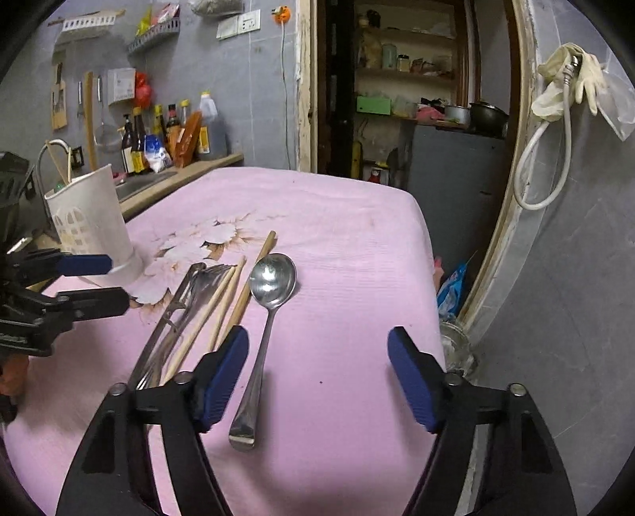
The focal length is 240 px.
- Which of the pink flowered tablecloth at column 349, row 246 and point column 247, row 322 is at the front, depth-wise?
[a] point column 247, row 322 [b] the pink flowered tablecloth at column 349, row 246
- a
- What's the depth to the metal spoon at column 273, row 281?
[a] 120 mm [b] 194 mm [c] 74 mm [d] 314 mm
- b
- Please tell me the depth of point column 168, row 318 as seen from the camera.
[a] 83 mm [b] 180 mm [c] 391 mm [d] 38 mm
- b
- What's the depth to point column 292, row 200?
[a] 373 mm [b] 615 mm
- a
